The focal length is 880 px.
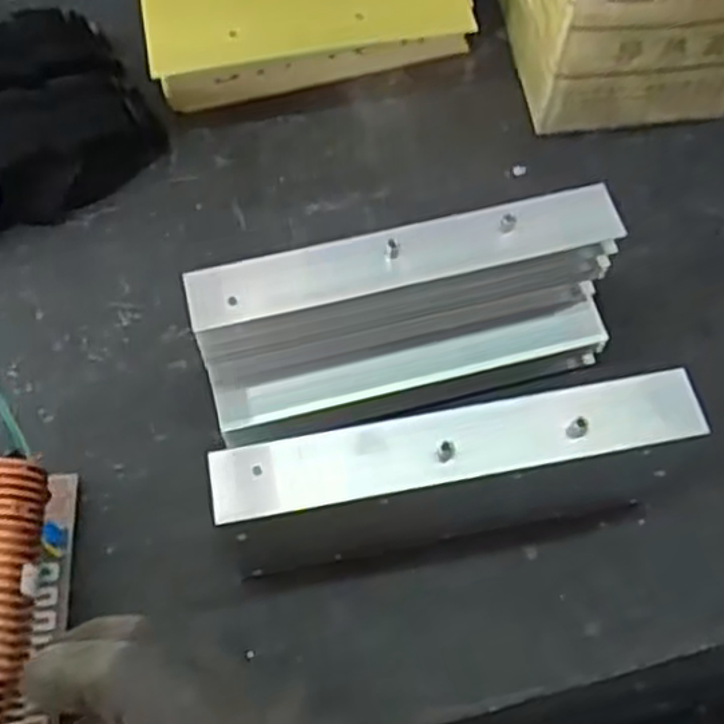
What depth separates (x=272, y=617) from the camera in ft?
1.179

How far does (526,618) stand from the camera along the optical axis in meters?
0.358

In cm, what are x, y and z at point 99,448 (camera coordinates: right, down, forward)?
(-11.6, 3.8, 38.9)

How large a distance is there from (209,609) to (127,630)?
6.2 cm

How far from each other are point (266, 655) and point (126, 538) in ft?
0.248

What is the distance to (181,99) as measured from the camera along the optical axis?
1.515 feet

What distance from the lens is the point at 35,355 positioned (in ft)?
1.340

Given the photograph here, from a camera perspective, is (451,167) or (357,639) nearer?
(357,639)

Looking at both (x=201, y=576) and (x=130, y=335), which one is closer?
(x=201, y=576)

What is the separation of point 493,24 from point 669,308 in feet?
0.662

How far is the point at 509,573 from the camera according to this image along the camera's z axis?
368mm

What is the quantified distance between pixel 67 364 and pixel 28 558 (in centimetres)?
11.5

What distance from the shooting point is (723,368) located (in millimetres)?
421

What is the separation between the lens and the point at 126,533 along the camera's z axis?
372 millimetres

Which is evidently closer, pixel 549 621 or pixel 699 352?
pixel 549 621

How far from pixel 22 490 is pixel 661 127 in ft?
1.242

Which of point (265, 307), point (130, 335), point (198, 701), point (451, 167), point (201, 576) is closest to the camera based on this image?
point (198, 701)

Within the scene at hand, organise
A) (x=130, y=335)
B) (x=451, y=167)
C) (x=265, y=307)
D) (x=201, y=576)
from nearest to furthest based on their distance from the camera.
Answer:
(x=265, y=307) → (x=201, y=576) → (x=130, y=335) → (x=451, y=167)

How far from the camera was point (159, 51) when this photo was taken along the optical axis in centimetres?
43.2

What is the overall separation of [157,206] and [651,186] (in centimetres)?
26.2

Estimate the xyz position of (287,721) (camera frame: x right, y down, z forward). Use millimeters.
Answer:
(-23, 108, 273)

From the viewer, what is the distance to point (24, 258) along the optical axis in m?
0.429

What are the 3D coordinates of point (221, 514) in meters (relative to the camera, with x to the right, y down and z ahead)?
(-0.046, 0.050, 0.294)
